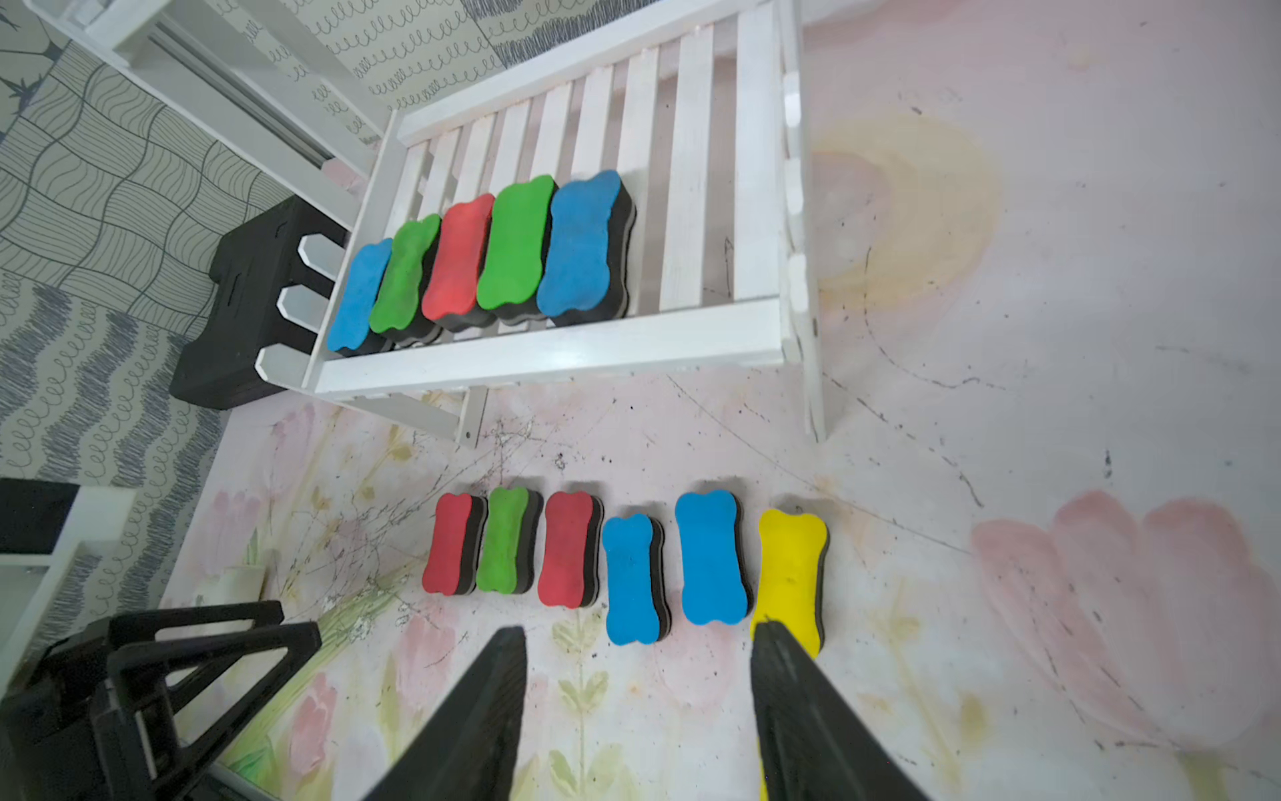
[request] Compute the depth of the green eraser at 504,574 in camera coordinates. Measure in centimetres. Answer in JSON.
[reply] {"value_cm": 32.1}
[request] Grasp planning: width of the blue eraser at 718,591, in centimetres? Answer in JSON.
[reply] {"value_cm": 3.5}
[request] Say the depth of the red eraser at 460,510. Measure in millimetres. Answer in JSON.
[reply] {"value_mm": 357}
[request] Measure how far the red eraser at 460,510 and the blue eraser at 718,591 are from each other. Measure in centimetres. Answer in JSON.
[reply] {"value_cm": 21.1}
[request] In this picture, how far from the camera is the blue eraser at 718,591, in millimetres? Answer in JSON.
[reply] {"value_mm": 260}
